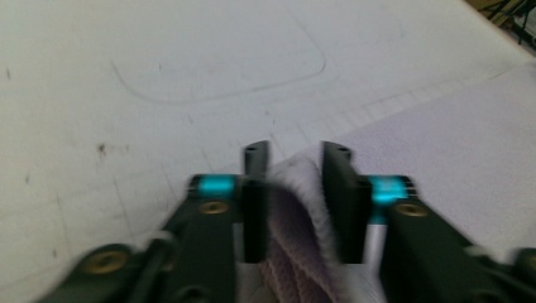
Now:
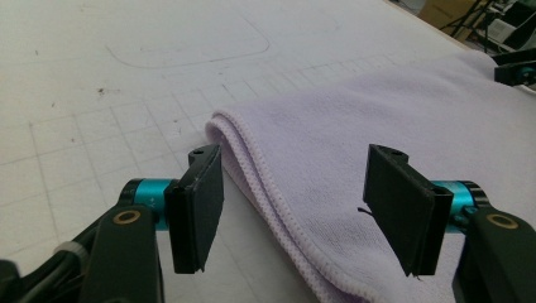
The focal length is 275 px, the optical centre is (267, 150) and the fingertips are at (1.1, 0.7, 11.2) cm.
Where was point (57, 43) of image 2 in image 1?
[41, 56]
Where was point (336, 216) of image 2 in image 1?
out of view
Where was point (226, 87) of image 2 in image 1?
[276, 138]
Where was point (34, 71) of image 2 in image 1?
[2, 111]
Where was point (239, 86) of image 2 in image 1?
[292, 136]
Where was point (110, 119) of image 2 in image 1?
[114, 205]
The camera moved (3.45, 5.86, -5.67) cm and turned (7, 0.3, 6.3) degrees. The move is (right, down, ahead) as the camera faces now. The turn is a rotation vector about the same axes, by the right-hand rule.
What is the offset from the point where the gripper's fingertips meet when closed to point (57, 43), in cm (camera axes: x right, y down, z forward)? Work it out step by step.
Match in image 1: (41, 56)
Lens distortion: small
Without the rotation = (41, 56) rotated by (-7, -0.3, -6.3) degrees = (38, 116)
Parallax in y = 116 − 43 = 73 px
Pixels from centre = 116 − 150 = -34 px
Depth = (focal length × move down − pixels from centre × move ahead) ÷ parallax = (275 × 5.86 − (-34) × (-5.67)) ÷ 73 = (1611.5 − 192.78) ÷ 73 = 1418.72 ÷ 73 = 19.4 cm
Right of the camera ≈ -15.0 cm
Down from the camera ≈ -7.7 cm
From the fingertips = (right, down, depth) − fingertips = (-15.0, -7.7, 19.4) − (1.1, 0.7, 11.2) = (-16.1, -8.4, 8.2) cm
Between the fingers? no
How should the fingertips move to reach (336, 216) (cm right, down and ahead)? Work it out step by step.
Match in image 1: out of view, so can't triangulate
Depth by eye ≈ 13.2 cm
Right of the camera = (x − centre x) × depth ÷ focal length = (336 − 267) × 13.2 ÷ 275 = 3.3 cm
Down from the camera = (y − centre y) × depth ÷ focal length = (216 − 150) × 13.2 ÷ 275 = 3.2 cm
From the fingertips = (right, down, depth) − fingertips = (3.3, 3.2, 13.2) − (1.1, 0.7, 11.2) = (2.2, 2.5, 2.0) cm
Between the fingers? no
